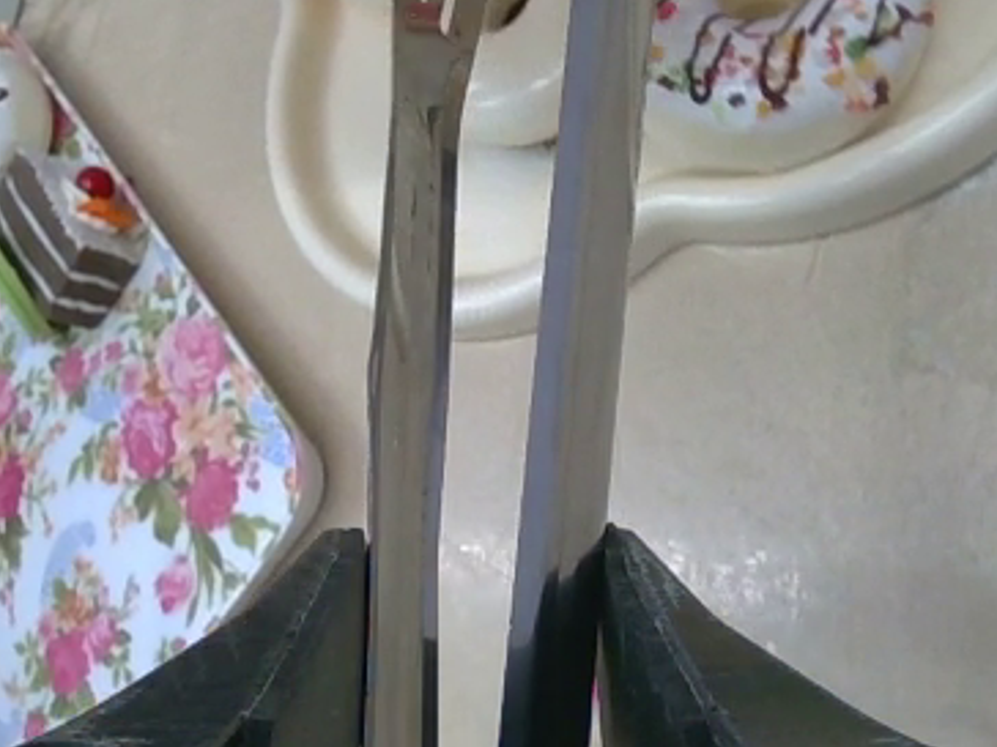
Comparing the chocolate cake near [72, 236] and the white donut near [779, 72], the smaller distance from the camera belongs to the white donut.
For the chocolate cake near [72, 236], the width is 5.0 cm.
The vector from the floral tray near [102, 482] to the white donut near [779, 72] has a length of 27.4 cm.
The z-distance from the camera to the floral tray near [102, 482] is 38.3 cm.
